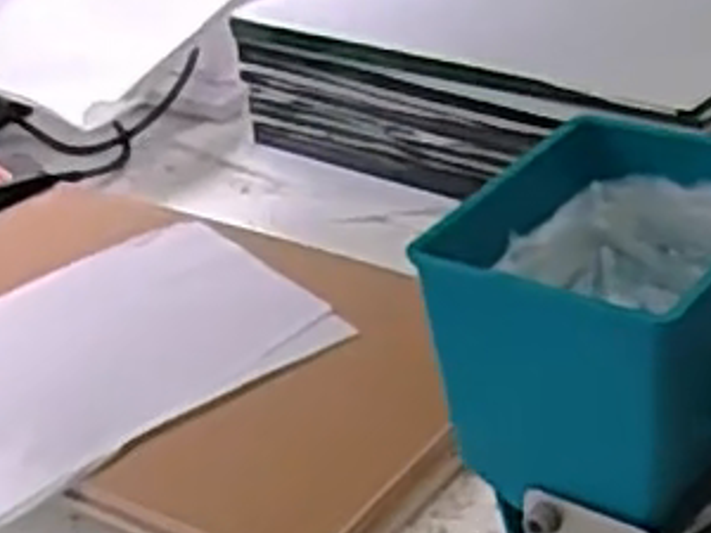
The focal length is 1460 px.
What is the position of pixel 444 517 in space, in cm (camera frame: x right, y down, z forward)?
(3.7, 10.4, 60.8)

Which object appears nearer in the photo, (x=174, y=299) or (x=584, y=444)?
(x=584, y=444)

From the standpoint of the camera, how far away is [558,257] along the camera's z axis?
19.72 inches

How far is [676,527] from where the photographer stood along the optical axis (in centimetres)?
43.6

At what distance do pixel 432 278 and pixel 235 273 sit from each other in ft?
1.13

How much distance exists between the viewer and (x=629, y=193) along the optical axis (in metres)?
0.51

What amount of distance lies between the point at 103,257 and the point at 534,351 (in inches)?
15.94

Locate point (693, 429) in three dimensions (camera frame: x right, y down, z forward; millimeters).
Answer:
(100, 49, 428)

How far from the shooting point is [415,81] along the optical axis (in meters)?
0.90

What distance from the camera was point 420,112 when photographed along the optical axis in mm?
909

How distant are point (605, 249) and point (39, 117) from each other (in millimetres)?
637

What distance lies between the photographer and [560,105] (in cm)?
78.8

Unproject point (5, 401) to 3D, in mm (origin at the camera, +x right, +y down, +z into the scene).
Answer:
(-156, 60, 673)

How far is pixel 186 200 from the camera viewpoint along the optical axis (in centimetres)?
96.6

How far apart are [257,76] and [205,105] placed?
2.97 inches

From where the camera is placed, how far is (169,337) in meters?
0.73

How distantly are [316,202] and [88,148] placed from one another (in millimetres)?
217

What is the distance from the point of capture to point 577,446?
438 mm

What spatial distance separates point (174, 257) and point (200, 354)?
3.49 inches
